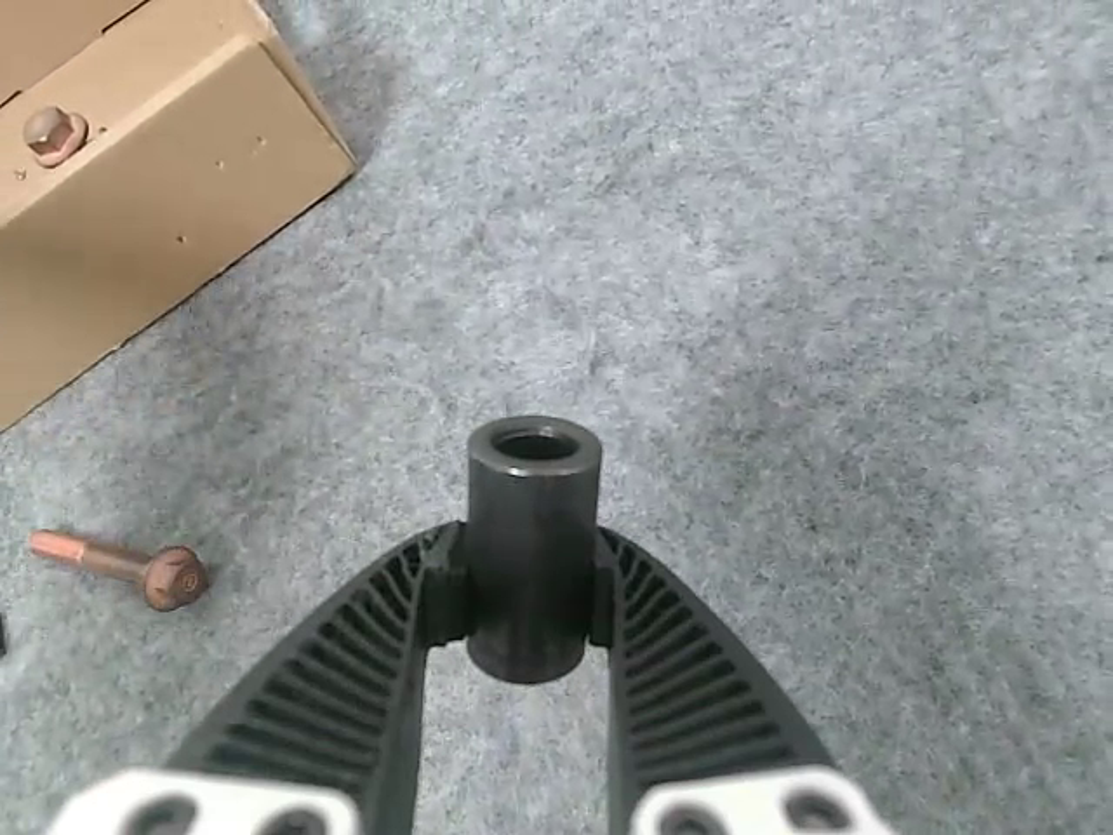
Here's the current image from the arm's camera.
Let me know whether the black sleeve @ column 531, row 521 exceeds 0.05m in width. Write 1 for yes and 0 for no.
0
Measure the straight-line distance from the box @ column 157, row 190 to the black sleeve @ column 531, row 521. Tell me briefly.
Around 0.224m, point to point.
Tell me the distance from the viewpoint to the box @ column 157, row 190. Tell me briefly.
Roughly 0.268m from the viewpoint.
